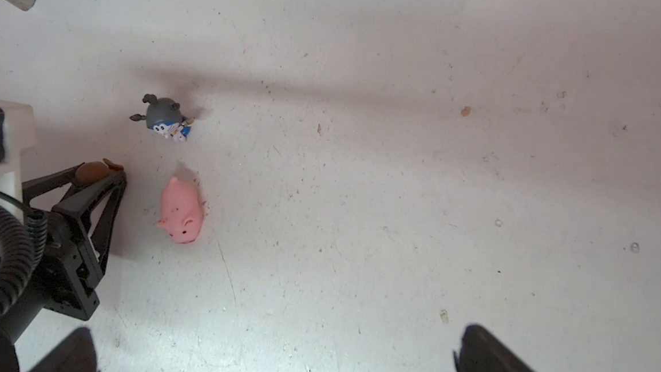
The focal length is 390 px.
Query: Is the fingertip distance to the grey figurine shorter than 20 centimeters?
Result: no
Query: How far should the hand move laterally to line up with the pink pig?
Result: left by 7.7 centimeters
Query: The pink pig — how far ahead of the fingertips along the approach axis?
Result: approx. 18.7 centimeters
